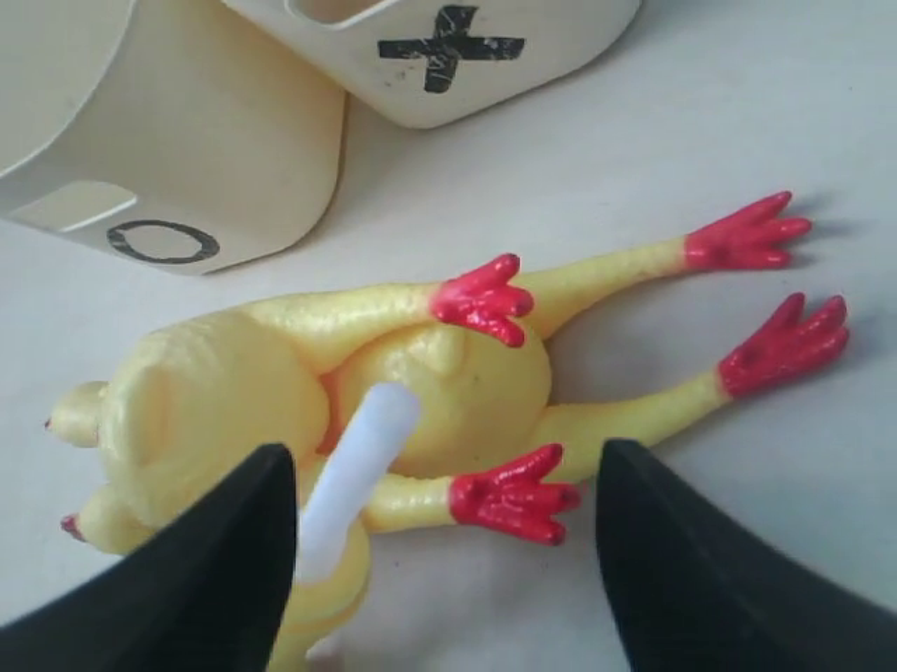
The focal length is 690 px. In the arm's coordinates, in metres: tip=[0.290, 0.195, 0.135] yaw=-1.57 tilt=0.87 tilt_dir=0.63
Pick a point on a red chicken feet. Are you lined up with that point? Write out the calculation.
Red chicken feet: pixel (506, 500)
Going straight down, the gripper lands at: (583, 503)
Offset right in the image ≈ -0.025 m
Offset up in the image ≈ 0.001 m
Image right, in the arm's axes = (cos(yaw), sin(yaw)) = (cos(-1.57), sin(-1.57)) = (0.001, -1.000)
Image up, in the arm's axes = (-sin(yaw), cos(yaw)) = (1.000, 0.001)
Move = offset right × image right + offset up × image up = -0.025 × (0.001, -1.000) + 0.001 × (1.000, 0.001) = (0.001, 0.025) m
New position = tip + move = (0.290, 0.195) + (0.001, 0.025) = (0.291, 0.220) m
Length of the move = √(0.001² + 0.025²) = 0.025 m
Lined up (within 0.02 m)? 0.025 ≥ 0.02, so no
